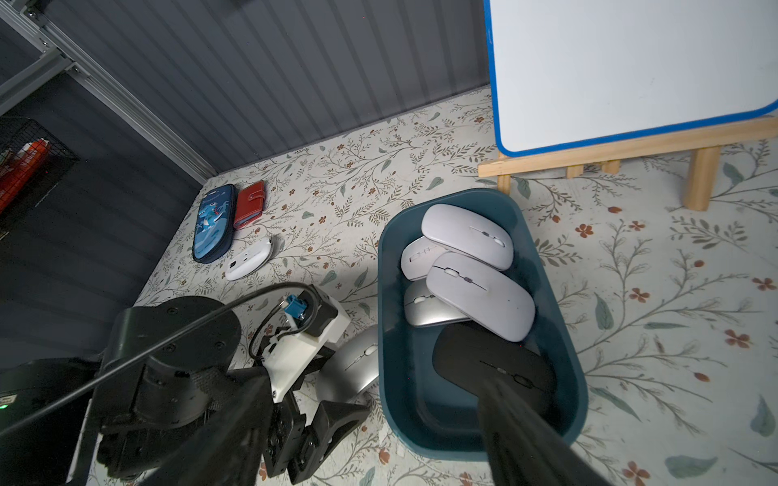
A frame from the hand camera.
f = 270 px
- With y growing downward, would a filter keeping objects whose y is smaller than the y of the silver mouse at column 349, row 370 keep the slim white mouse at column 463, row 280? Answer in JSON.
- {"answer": "yes"}
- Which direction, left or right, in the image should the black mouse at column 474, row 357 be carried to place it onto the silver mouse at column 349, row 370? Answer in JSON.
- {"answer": "left"}
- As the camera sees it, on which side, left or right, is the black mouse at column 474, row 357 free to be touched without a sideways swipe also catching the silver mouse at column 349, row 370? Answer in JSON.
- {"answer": "right"}
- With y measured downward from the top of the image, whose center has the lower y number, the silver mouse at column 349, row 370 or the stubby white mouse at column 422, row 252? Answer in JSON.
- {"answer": "the stubby white mouse"}
